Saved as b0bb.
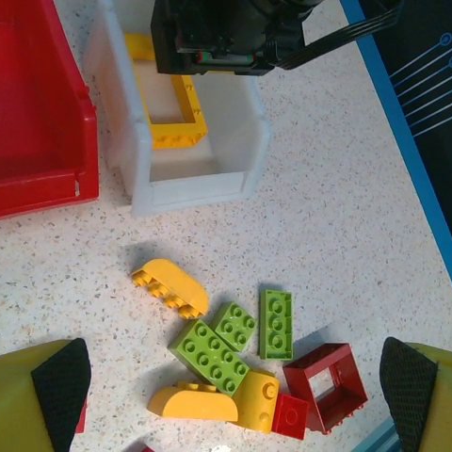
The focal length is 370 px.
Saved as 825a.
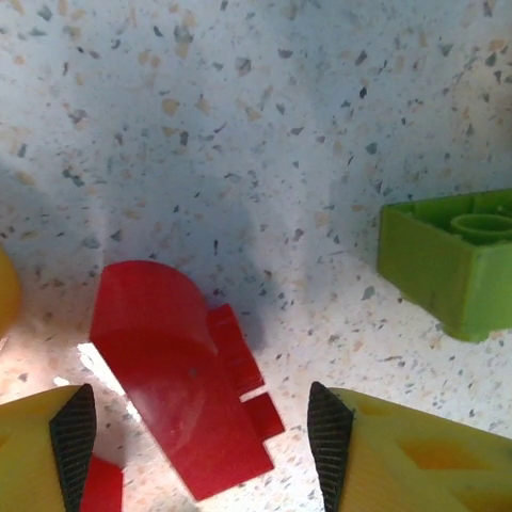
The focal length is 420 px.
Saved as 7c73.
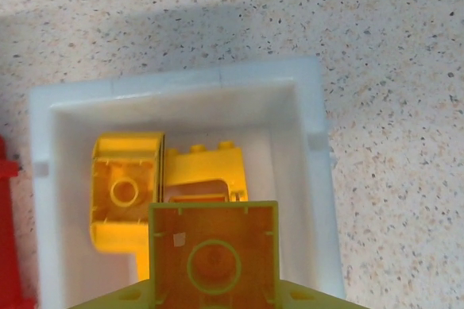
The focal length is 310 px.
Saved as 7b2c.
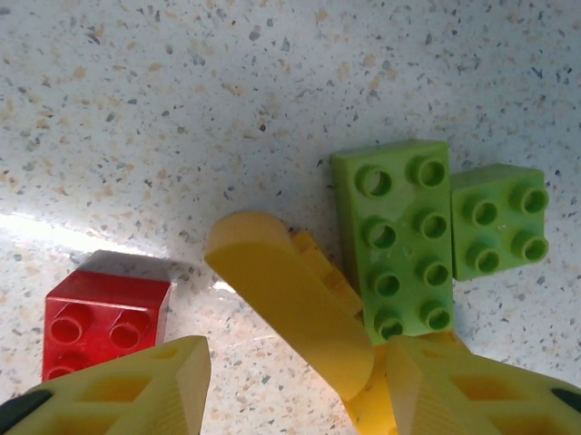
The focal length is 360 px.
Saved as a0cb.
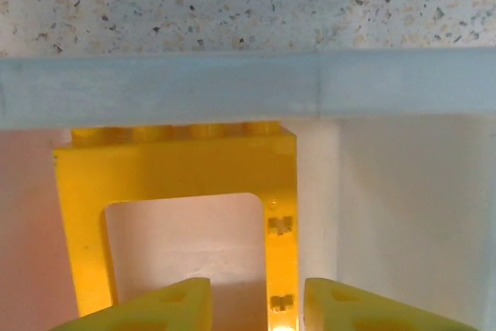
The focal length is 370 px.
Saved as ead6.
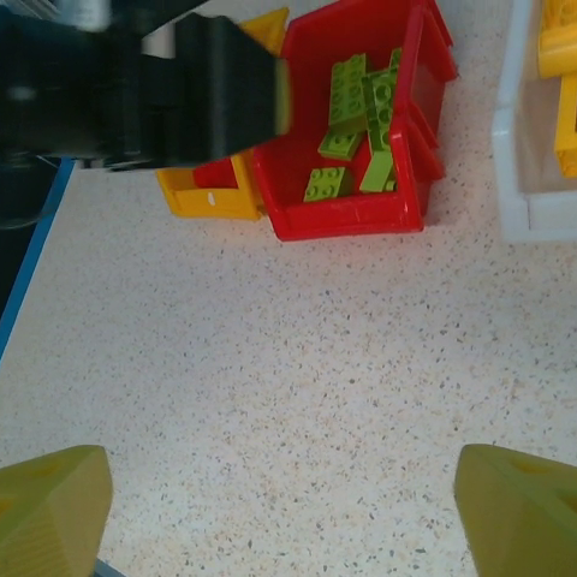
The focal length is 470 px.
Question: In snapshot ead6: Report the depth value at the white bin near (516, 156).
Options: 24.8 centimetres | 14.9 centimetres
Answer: 24.8 centimetres

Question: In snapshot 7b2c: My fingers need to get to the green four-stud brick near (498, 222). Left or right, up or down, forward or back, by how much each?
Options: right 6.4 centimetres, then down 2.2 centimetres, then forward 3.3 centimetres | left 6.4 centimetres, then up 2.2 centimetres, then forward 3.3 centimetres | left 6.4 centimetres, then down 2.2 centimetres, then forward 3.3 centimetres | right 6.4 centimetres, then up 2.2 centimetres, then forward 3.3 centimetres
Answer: right 6.4 centimetres, then up 2.2 centimetres, then forward 3.3 centimetres

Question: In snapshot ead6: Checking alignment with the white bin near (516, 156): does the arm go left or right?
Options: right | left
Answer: right

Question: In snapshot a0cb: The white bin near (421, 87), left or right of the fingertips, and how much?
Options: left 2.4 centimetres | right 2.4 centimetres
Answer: right 2.4 centimetres

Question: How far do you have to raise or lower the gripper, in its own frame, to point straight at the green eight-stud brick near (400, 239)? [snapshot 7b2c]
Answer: Up 1.9 centimetres

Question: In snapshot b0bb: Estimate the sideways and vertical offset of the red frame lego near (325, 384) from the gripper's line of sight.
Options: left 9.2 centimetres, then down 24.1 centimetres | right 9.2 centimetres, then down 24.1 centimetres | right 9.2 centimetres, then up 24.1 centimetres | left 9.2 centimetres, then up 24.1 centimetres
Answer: right 9.2 centimetres, then down 24.1 centimetres

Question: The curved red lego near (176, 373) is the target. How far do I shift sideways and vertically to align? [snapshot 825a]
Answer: Left 0.5 centimetres, then up 1.8 centimetres

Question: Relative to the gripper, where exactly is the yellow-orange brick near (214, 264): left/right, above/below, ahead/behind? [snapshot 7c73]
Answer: Left 0.1 centimetres, then up 1.6 centimetres, then back 0.5 centimetres

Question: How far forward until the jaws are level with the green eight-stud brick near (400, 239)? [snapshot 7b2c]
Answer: 2.7 centimetres

